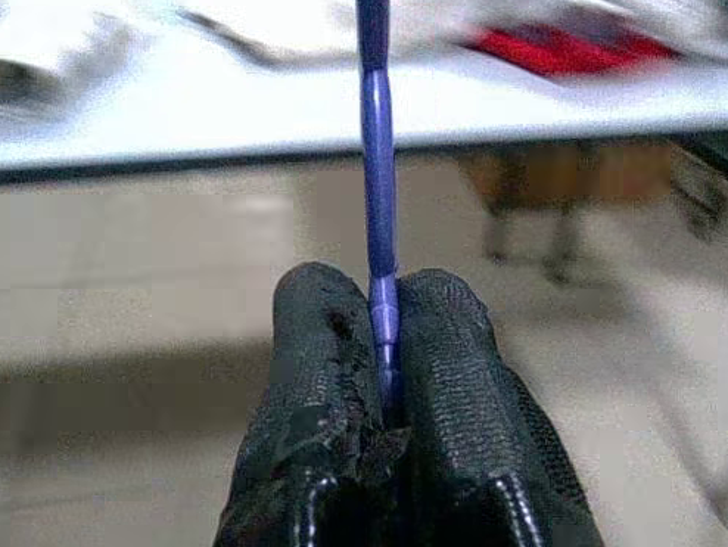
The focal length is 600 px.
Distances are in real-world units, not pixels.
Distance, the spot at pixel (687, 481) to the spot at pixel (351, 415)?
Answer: Approx. 44.4 inches
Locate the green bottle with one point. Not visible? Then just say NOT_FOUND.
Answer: NOT_FOUND
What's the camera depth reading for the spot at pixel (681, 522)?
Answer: Approx. 37.4 inches
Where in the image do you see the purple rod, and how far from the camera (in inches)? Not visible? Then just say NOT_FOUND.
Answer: (375, 133), 3.8 inches
